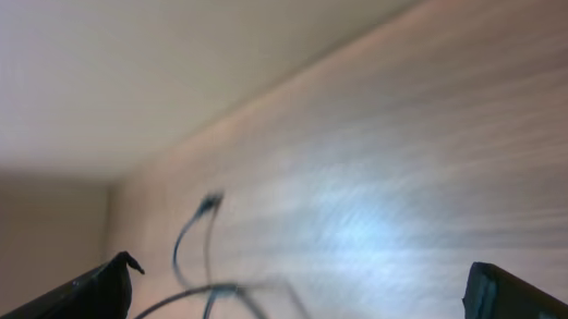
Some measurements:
Query: What is the distance between the camera and point (x=311, y=123)?
1. 25.6 in
2. 17.0 in
Result: 2
Query: Measured from the camera, is point (x=402, y=229) farther than point (x=133, y=50)?
1. No
2. Yes
Result: 1
Query: Hey, which is nearer the camera, point (x=458, y=148) or point (x=67, y=201)?
1. point (x=67, y=201)
2. point (x=458, y=148)
Result: 2
Query: From where this photo was taken, how far away is point (x=115, y=90)?
1. 46.9 in
2. 20.4 in
3. 30.9 in
Result: 2
Query: Tell me the distance from the camera to point (x=83, y=284).
1. 3.1 in
2. 6.1 in
Result: 1
Query: Compute the norm of the vector from point (x=67, y=201) to point (x=458, y=148).
1. 41.1 in
2. 19.3 in
3. 9.0 in
4. 4.2 in
Result: 1
